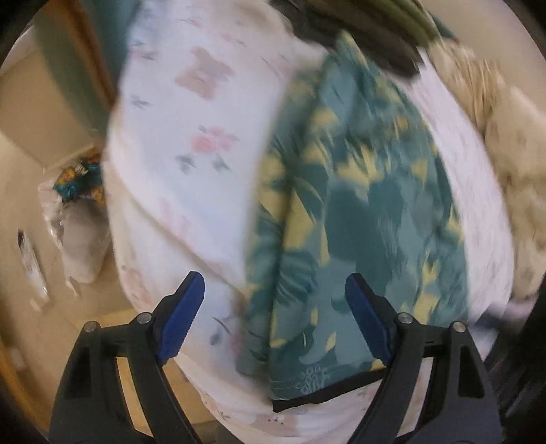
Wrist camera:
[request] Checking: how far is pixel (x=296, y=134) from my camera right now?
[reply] 6.9 in or so.
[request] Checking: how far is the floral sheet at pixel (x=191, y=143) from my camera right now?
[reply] 5.5 in or so.
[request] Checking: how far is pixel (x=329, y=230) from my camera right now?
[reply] 6.4 in or so.
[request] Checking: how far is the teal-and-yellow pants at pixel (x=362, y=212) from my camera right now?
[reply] 7.0 in or so.
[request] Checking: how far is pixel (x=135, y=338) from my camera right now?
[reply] 2.2 in or so.
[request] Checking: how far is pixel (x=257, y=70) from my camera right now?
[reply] 7.0 in or so.
